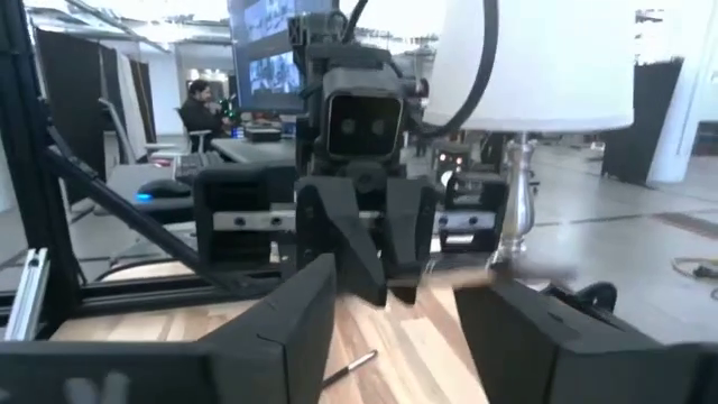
- Which is the more distant of the spot at pixel (140, 201) and the spot at pixel (643, 165)? Format: JSON
- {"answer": "spot at pixel (643, 165)"}
- Which object lies further away from the lens, the spot at pixel (97, 125) or the spot at pixel (580, 84)? Format: JSON
- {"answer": "spot at pixel (97, 125)"}
- Quick one: depth of the spot at pixel (369, 278), in mm? Format: JSON
- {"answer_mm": 148}
- If I'm looking through this camera, how far away is the spot at pixel (570, 232), in mm? Format: JSON
- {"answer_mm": 3267}
- distance camera the spot at pixel (61, 328)
In mm, please. Format: JSON
- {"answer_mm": 475}
- dist the spot at pixel (140, 201) to the spot at pixel (570, 232), in mm? Format: JSON
- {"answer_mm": 3435}
